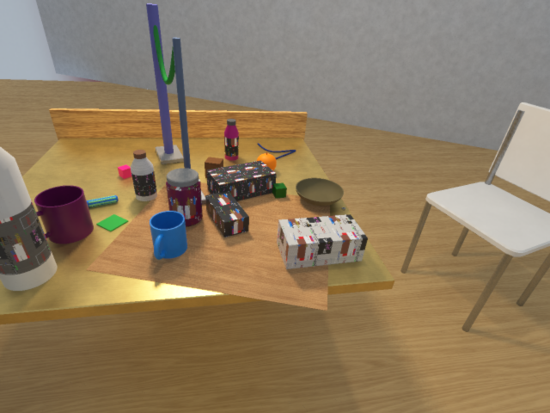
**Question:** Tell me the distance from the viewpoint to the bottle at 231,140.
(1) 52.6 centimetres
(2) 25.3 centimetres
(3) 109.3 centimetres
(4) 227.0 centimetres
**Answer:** (3)

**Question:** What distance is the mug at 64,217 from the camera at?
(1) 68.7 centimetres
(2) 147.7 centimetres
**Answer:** (1)

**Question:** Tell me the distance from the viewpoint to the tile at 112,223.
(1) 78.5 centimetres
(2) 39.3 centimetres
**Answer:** (1)

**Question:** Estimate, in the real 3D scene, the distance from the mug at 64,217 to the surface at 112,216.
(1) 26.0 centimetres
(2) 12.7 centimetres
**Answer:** (2)

